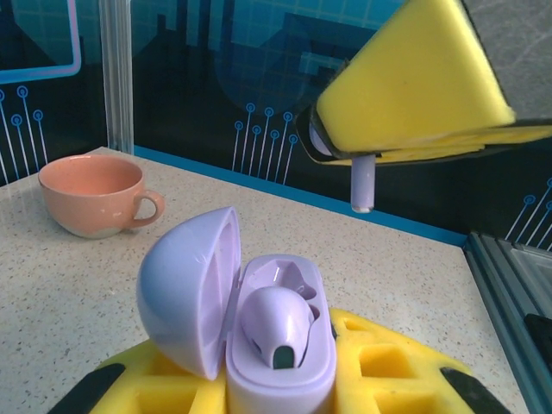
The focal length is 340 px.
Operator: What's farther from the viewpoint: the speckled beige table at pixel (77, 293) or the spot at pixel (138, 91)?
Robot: the spot at pixel (138, 91)
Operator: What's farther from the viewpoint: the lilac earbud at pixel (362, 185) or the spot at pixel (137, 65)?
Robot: the spot at pixel (137, 65)
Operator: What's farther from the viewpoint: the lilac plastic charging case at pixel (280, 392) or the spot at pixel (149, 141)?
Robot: the spot at pixel (149, 141)
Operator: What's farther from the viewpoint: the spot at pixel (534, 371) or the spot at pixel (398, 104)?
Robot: the spot at pixel (534, 371)
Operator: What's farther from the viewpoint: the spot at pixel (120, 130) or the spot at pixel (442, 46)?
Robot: the spot at pixel (120, 130)
